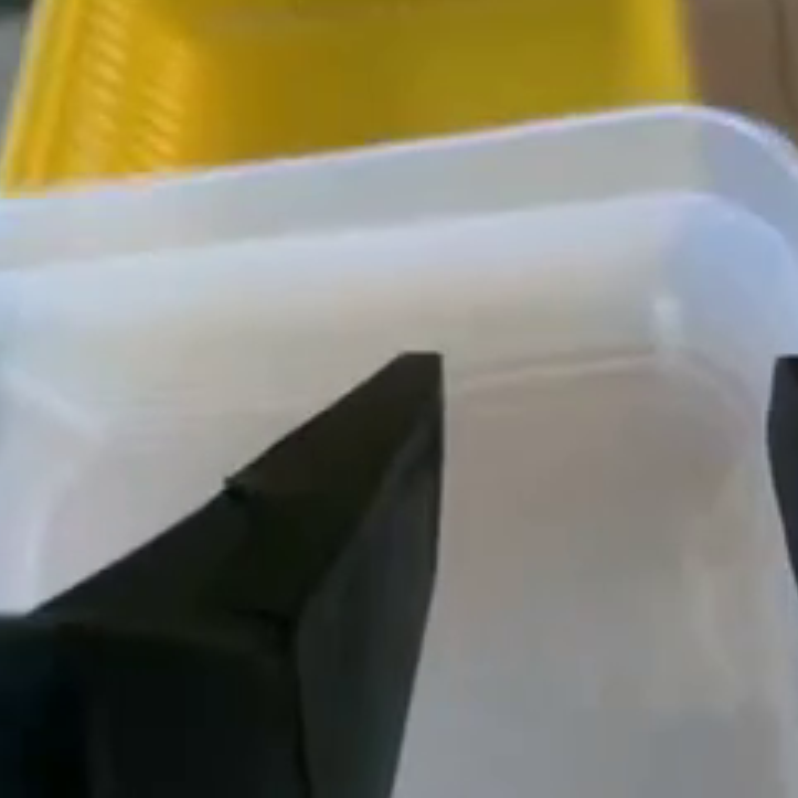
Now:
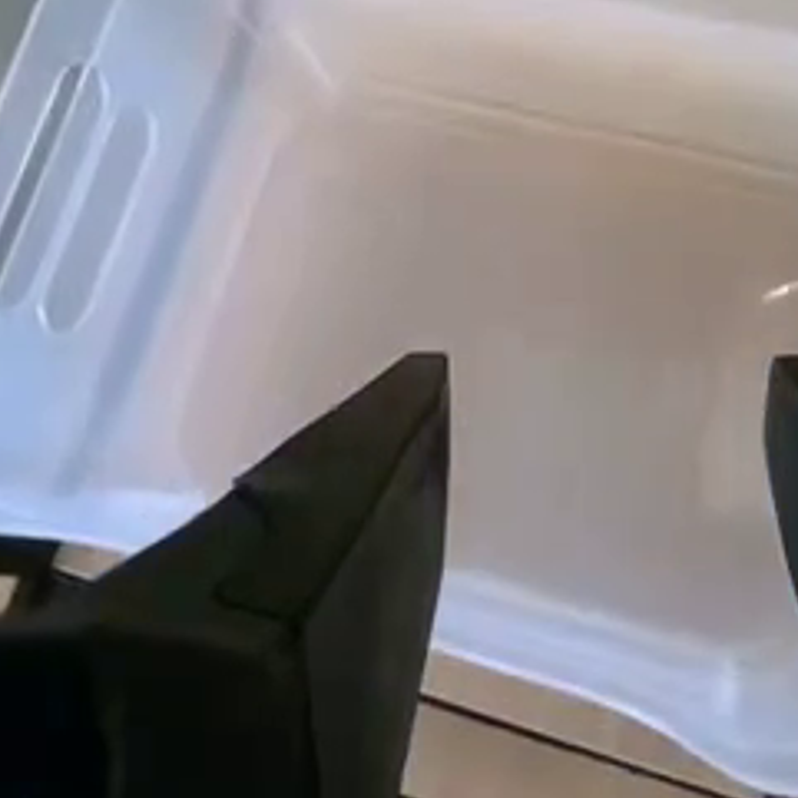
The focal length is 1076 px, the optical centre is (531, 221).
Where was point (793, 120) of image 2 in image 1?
[607, 300]
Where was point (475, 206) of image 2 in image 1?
hidden
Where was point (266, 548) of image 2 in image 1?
on the gripper
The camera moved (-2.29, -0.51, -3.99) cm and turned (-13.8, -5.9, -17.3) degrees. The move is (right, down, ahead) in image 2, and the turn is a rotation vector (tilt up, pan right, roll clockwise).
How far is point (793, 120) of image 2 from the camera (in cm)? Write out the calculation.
Same point in image 1: (607, 300)
Lens distortion: small
Without the rotation = (607, 300) rotated by (13.8, 5.9, 17.3) degrees = (731, 79)
Disparity in x = 731 - 793 = -62 px
Pixels from centre = 731 - 531 = 200 px
Depth = (focal length * move right - pixels from centre * move ahead) / disparity = (1076 * (-2.29) - 200 * (-3.99)) / (-62) = (-2464.04 - (-798)) / (-62) = -1666.04 / (-62) = 26.9 cm
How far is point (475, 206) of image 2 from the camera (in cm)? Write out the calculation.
Same point in image 1: hidden, so can't triangulate
Estimated depth: about 31.6 cm
